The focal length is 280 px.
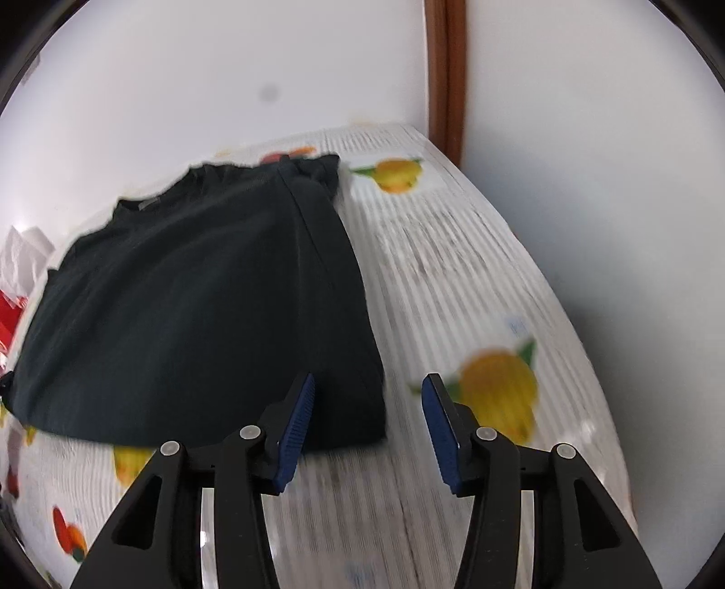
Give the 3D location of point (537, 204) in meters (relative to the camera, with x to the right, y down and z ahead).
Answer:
(0.214, -0.132, 0.289)

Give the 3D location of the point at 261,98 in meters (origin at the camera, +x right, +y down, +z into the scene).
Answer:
(-0.174, -0.348, 0.342)

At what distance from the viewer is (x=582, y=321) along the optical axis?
25.4cm

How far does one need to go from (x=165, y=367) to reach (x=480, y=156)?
1.553ft

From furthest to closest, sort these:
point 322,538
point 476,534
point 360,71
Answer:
point 360,71 > point 322,538 > point 476,534

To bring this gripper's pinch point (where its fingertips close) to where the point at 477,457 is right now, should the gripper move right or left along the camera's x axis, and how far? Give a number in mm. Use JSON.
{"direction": "right", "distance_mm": 31}

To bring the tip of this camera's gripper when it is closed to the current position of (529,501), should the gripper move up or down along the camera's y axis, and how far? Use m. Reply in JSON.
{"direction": "down", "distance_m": 0.066}

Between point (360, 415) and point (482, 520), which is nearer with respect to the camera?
point (482, 520)

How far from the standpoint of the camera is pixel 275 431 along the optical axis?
3.01 inches

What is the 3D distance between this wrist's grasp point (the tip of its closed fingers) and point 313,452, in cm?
4.9

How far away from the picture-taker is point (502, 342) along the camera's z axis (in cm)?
16.5

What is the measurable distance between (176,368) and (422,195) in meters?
0.26

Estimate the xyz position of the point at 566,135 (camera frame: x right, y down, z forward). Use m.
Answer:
(0.210, -0.183, 0.198)

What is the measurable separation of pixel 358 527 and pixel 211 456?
8.8 cm

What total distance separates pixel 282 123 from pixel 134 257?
34.9cm

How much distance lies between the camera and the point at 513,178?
0.32m

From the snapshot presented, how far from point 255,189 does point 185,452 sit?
0.738 ft

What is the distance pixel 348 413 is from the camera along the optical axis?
12.9 cm

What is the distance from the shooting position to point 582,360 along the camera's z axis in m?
0.15

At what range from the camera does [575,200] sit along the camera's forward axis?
22.4cm

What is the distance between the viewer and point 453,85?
1.072 feet

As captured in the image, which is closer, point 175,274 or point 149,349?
point 149,349

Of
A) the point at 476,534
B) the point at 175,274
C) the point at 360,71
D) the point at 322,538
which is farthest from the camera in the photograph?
the point at 360,71

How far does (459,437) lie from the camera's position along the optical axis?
7.5 centimetres

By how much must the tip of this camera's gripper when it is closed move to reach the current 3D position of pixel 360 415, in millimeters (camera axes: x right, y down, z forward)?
(-5, 15, 0)

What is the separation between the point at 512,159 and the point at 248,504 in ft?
1.38

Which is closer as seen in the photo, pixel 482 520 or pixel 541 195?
pixel 482 520
